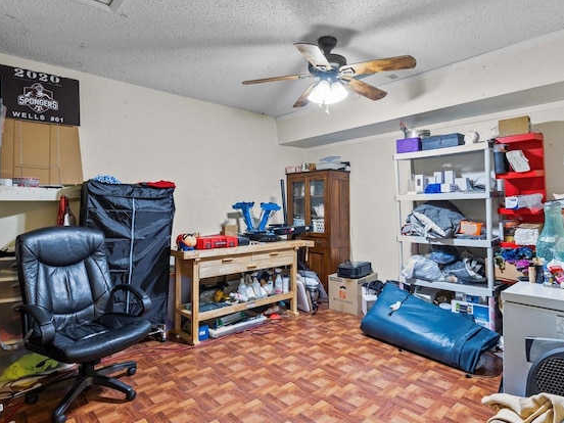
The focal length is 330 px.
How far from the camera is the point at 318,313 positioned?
3753mm

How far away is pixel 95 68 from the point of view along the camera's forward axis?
293cm

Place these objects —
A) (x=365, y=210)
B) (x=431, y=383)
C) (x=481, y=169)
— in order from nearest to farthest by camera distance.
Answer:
(x=431, y=383) → (x=481, y=169) → (x=365, y=210)

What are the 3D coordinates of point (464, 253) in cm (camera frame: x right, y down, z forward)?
(182, 42, 327)

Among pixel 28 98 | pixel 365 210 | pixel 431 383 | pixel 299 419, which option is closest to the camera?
pixel 299 419

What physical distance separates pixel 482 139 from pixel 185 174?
317cm

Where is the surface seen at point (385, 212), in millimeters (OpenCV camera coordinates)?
(1282, 4, 4044)

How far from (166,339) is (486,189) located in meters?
3.16

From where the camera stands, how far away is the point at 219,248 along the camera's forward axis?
3.06m

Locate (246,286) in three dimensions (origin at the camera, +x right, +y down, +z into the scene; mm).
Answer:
(-367, 782, 3455)

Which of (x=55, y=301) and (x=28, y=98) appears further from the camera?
(x=28, y=98)

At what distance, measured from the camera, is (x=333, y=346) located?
2860 mm

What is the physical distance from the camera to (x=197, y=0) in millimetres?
1964

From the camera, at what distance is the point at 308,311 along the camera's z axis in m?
3.76

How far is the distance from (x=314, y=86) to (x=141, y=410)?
2509 mm

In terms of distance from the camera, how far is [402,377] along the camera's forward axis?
2.34 m

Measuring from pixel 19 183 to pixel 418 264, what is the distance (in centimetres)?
344

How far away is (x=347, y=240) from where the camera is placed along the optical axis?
437cm

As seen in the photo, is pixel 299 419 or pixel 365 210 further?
pixel 365 210

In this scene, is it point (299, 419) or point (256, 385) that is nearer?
point (299, 419)

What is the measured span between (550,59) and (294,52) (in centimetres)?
192

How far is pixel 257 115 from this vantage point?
440 cm

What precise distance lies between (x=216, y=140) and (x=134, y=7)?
1.99 m
